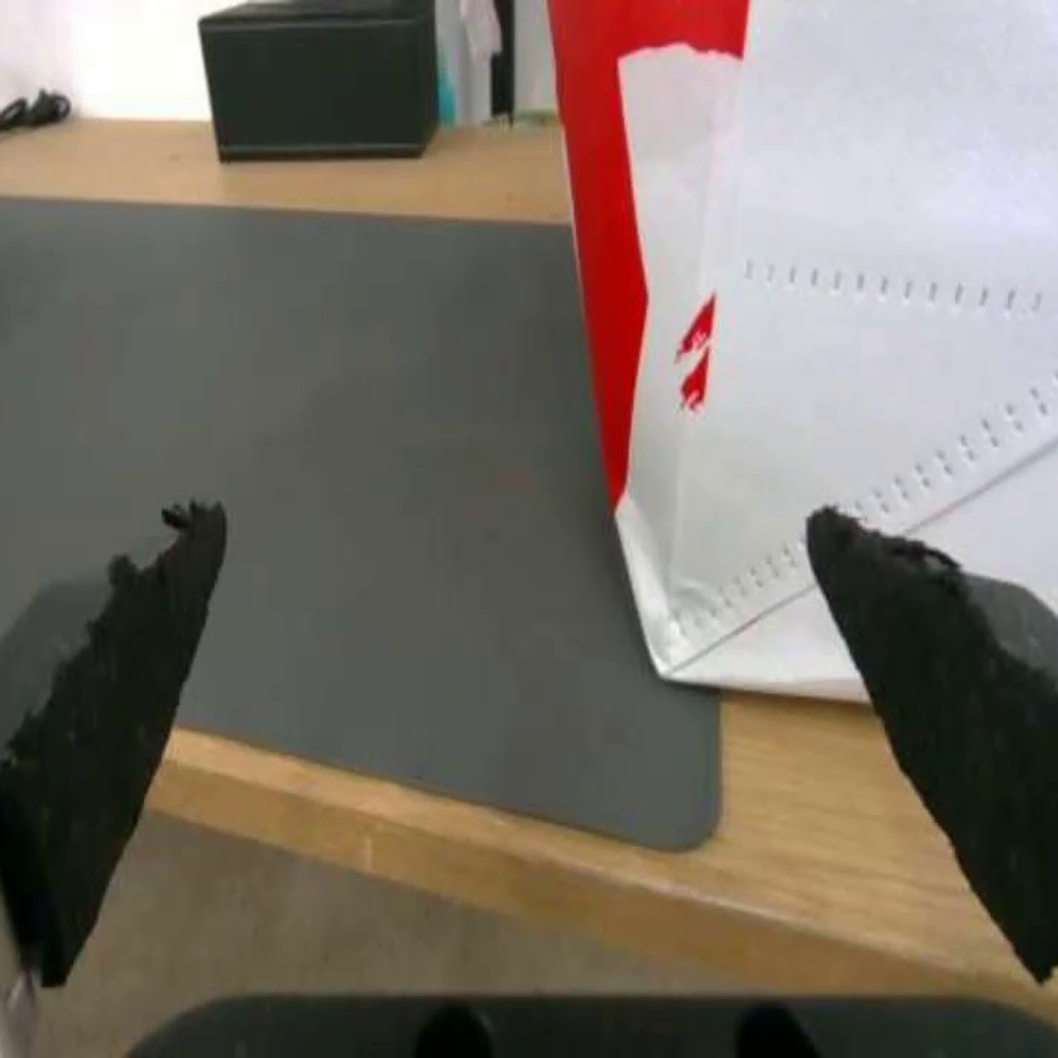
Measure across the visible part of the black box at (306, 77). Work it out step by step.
Physical size ≈ 21.4 cm
Edge pixels: (207, 80), (435, 75)
Size in the image = √((435 - 207)² + (80 - 75)²) = 228 px
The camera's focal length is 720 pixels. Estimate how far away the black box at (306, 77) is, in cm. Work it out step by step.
Depth = focal length · physical size / size in the image = 720 · 21.4 / 228 = 67.6 cm
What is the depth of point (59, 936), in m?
0.078
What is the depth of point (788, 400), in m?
0.184
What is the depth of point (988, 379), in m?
0.167
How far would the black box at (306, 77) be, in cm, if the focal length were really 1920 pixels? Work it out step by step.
Depth = focal length · physical size / size in the image = 1920 · 21.4 / 228 = 180.2 cm
